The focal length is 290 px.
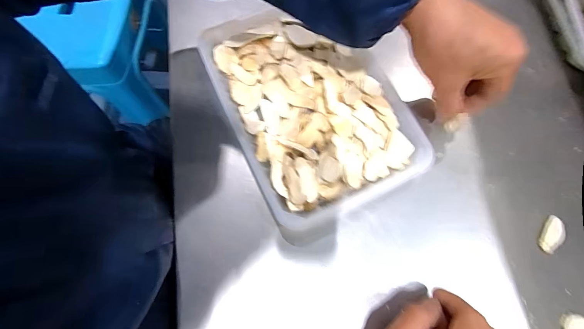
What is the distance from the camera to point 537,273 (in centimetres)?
27.0

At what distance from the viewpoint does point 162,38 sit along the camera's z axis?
43.75 inches

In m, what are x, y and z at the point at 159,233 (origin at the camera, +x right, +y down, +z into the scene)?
(-0.113, 0.059, 0.249)

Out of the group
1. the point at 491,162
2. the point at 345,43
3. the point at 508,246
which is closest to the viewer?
the point at 345,43

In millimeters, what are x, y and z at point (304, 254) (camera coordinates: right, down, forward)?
(12, 89, 291)

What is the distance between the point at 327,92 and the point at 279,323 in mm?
233

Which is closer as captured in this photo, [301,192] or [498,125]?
[301,192]

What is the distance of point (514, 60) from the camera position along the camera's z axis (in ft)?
0.710

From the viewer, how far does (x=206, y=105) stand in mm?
316

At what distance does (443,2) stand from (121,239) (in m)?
0.276

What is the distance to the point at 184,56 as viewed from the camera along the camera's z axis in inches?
13.31

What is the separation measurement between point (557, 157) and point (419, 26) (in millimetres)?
230

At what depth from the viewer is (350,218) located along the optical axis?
0.283 metres

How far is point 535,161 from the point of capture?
30.8 centimetres

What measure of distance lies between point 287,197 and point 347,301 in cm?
11.0

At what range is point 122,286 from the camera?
7.59 inches

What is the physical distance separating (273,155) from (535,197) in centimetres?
26.8

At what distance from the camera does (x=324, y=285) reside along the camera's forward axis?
0.276m

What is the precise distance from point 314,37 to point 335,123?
102 millimetres

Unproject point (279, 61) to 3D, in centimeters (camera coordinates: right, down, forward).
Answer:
(-1.3, -11.3, 32.0)

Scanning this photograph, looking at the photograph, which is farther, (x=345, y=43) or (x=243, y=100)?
(x=243, y=100)

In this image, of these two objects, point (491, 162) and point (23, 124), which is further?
point (491, 162)

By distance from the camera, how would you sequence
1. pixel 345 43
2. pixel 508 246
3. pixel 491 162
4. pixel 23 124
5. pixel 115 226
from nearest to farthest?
pixel 23 124 → pixel 115 226 → pixel 345 43 → pixel 508 246 → pixel 491 162
